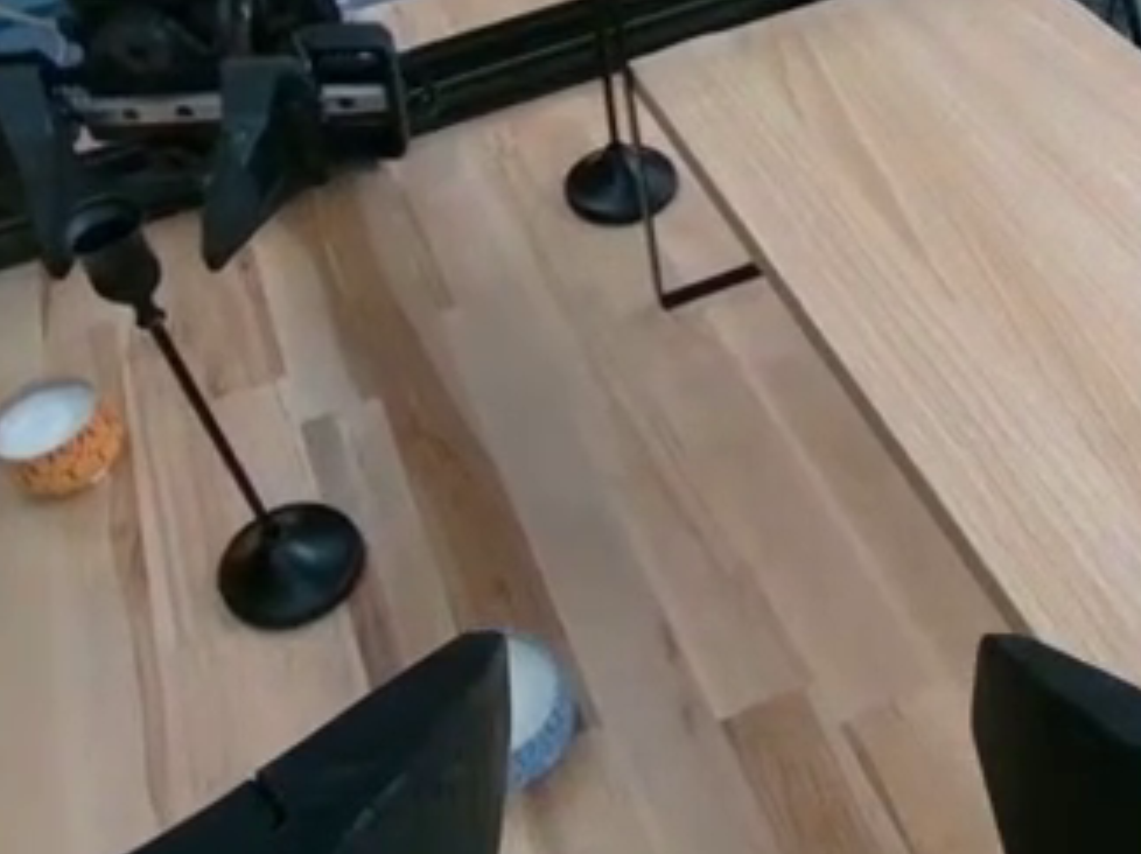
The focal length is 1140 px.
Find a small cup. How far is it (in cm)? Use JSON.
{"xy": [54, 432], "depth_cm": 57.5}
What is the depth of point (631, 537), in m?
0.543
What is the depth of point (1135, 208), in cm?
42.6
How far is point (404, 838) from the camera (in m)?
0.073
